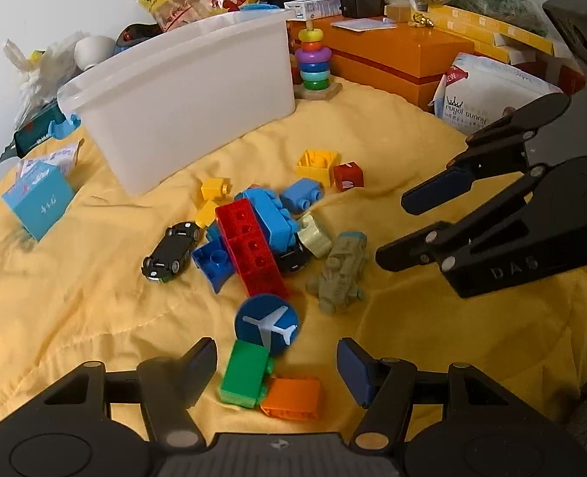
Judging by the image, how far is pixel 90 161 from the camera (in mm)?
381

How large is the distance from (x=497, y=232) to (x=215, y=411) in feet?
0.542

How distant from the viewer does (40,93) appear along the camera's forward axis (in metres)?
0.445

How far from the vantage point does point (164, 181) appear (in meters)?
0.318

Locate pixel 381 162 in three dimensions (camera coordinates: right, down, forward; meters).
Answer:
(0.081, -0.071, 0.283)

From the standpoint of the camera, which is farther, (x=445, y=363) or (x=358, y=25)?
(x=358, y=25)

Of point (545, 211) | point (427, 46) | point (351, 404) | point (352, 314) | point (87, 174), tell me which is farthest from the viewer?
point (87, 174)

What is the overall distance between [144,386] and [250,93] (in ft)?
1.062

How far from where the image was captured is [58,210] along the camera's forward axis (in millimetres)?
311

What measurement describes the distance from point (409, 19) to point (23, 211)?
1.945 ft

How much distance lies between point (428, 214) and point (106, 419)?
243mm

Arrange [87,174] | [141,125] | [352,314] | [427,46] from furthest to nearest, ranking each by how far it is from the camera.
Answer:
1. [87,174]
2. [427,46]
3. [141,125]
4. [352,314]

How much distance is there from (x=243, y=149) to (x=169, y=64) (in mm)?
124

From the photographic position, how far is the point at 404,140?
30.4 cm

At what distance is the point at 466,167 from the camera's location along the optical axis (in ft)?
0.558

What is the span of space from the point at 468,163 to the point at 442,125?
0.562 ft

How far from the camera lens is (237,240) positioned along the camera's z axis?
0.650ft

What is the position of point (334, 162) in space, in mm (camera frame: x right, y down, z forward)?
(36, -67, 273)

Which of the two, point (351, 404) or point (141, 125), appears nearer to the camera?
point (351, 404)

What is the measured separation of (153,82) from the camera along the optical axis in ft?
0.813

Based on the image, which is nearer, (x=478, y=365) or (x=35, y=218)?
(x=478, y=365)

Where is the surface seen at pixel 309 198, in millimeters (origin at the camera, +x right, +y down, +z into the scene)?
(13, -32, 257)

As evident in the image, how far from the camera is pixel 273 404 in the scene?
14.8 cm
